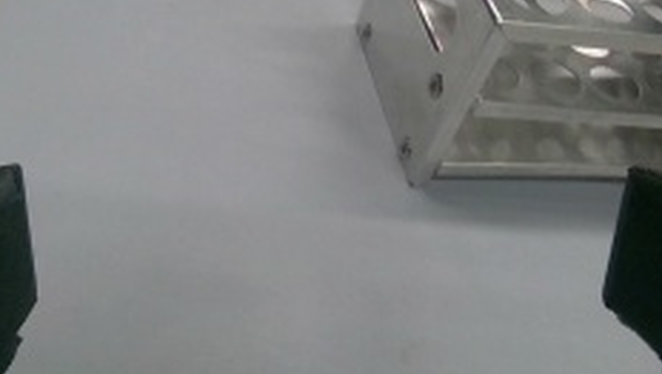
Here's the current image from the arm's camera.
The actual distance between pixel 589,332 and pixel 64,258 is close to 6.6 in.
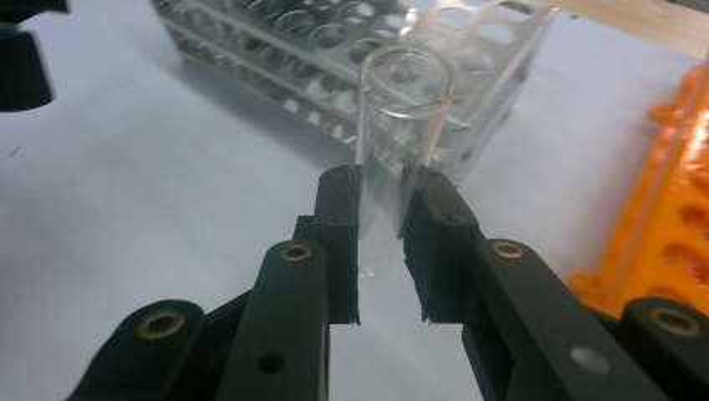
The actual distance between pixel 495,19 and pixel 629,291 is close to 5.5 in.
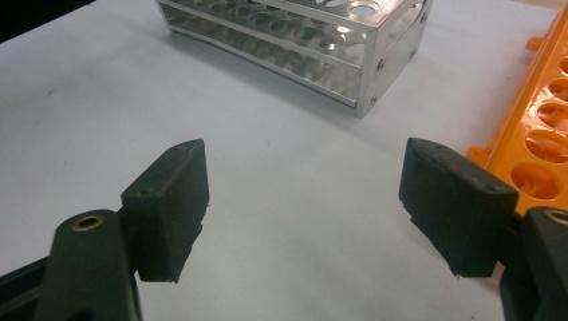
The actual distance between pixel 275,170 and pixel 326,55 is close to 3.5 in.
